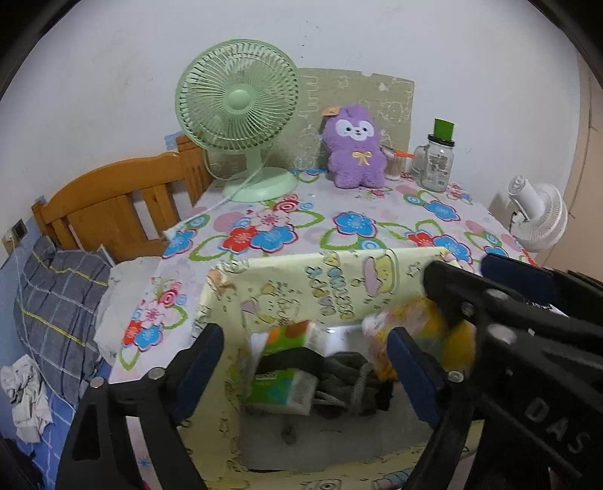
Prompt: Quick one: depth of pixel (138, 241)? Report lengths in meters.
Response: 0.664 meters

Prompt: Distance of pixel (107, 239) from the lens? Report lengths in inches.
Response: 24.8 inches

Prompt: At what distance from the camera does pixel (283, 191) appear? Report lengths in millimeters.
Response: 476 millimeters

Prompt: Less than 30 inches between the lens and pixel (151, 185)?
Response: Yes

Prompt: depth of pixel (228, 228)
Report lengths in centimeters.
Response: 38.6 centimeters

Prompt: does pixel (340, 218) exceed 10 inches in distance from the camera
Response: Yes

